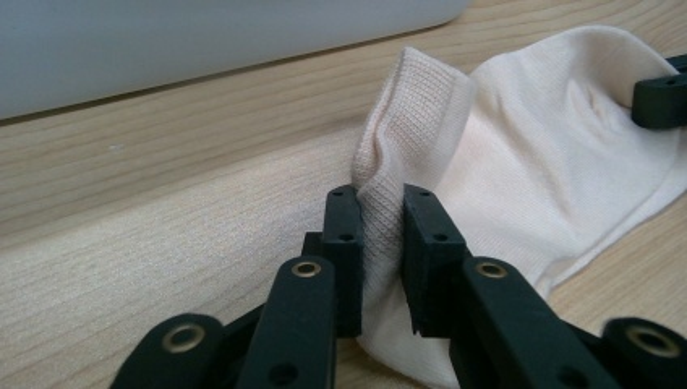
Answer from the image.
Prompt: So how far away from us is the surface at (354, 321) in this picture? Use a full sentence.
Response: The camera is separated from the surface at (354, 321) by 77 mm.

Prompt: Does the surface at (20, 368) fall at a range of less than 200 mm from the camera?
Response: Yes

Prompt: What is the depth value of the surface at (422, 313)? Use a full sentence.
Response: The surface at (422, 313) appears at a camera distance of 75 mm.

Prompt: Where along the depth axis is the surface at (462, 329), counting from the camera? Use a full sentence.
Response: From the lens, the surface at (462, 329) is about 70 mm away.

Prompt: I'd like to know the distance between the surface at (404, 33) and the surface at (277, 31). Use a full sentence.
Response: The estimated distance from the surface at (277, 31) to the surface at (404, 33) is 73 mm.

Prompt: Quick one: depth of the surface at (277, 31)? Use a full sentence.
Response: The image puts the surface at (277, 31) at a depth of 132 mm.

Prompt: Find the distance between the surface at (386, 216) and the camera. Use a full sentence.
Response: Measured from the camera, the surface at (386, 216) is 92 mm away.

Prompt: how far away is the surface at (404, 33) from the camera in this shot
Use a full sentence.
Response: The camera is separated from the surface at (404, 33) by 176 mm.

